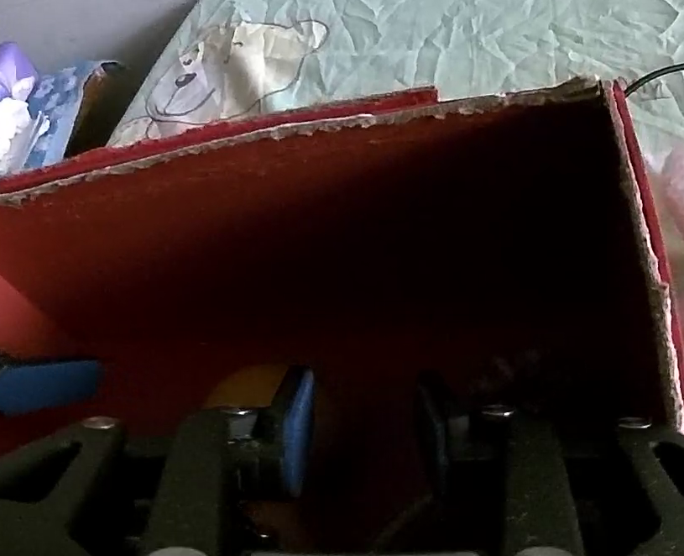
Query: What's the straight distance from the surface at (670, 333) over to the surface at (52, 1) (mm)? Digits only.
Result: 740
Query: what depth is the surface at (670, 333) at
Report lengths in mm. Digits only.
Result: 110
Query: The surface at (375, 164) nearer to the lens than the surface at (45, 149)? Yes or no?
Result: Yes
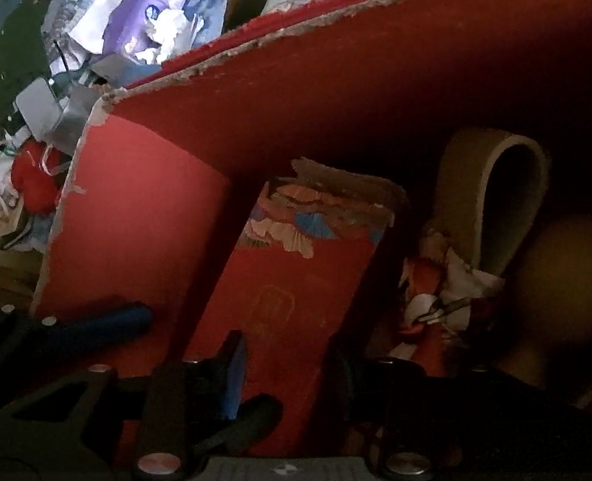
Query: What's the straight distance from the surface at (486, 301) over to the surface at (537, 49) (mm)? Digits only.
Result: 82
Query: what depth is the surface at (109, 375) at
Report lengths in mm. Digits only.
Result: 80
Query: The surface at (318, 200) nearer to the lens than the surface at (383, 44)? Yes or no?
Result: No
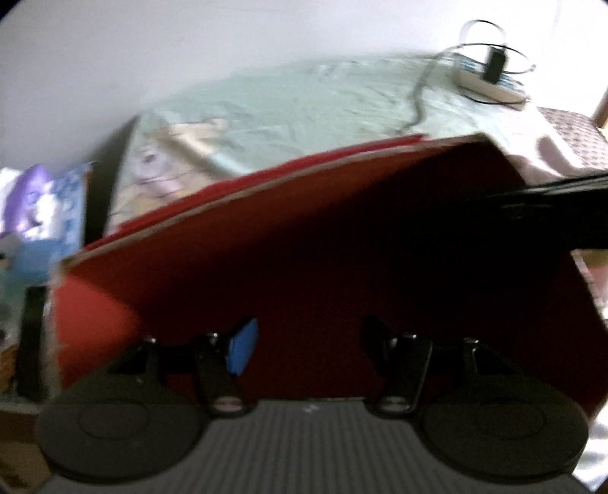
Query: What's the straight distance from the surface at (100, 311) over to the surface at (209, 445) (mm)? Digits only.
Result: 164
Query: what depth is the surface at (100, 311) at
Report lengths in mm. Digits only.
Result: 150
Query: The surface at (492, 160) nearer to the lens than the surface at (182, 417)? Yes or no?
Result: No
